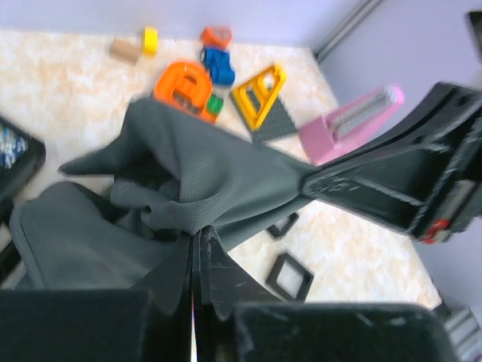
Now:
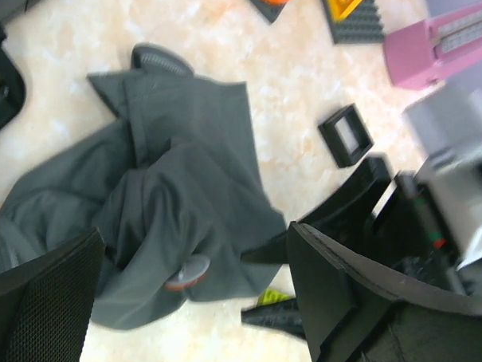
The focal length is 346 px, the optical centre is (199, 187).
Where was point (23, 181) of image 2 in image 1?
hidden
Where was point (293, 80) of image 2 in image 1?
hidden
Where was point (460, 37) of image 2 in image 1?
[347, 125]
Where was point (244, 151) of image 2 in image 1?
hidden
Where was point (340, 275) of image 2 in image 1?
on the gripper
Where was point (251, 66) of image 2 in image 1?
hidden
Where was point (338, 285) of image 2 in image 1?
on the gripper
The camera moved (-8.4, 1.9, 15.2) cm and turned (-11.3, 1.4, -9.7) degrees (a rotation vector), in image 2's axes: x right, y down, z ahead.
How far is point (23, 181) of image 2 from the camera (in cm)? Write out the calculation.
Same point in image 1: hidden, so can't triangulate
Depth: about 27.5 cm
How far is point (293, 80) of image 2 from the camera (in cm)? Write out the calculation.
Same point in image 1: hidden, so can't triangulate
Depth: about 46.7 cm
